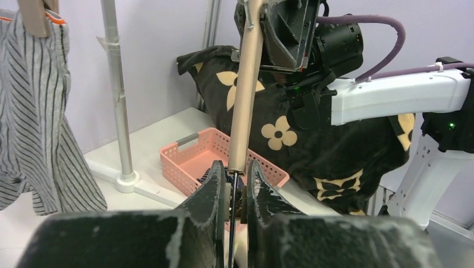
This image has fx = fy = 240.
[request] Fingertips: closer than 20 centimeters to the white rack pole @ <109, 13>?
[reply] no
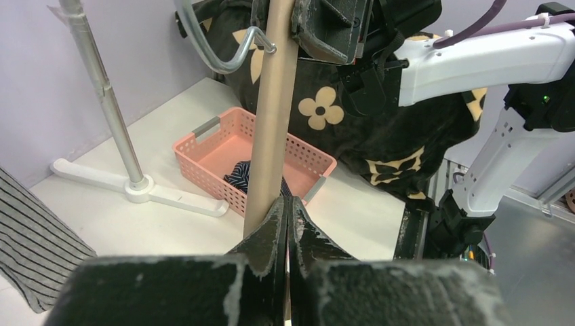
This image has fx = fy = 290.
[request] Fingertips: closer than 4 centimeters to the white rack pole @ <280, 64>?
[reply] no
